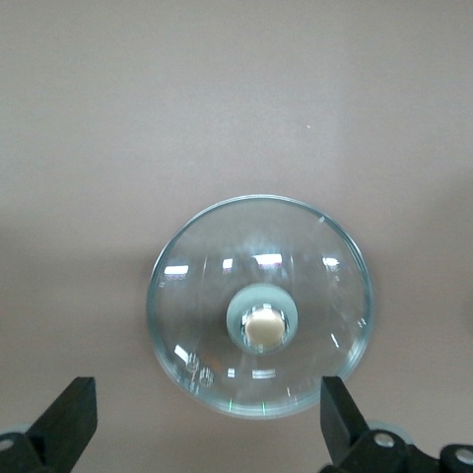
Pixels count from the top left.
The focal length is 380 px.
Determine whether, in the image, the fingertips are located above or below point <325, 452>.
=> above
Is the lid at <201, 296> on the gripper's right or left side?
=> left
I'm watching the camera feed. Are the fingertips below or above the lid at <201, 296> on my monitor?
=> below
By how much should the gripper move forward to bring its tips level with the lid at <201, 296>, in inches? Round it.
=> 9 inches
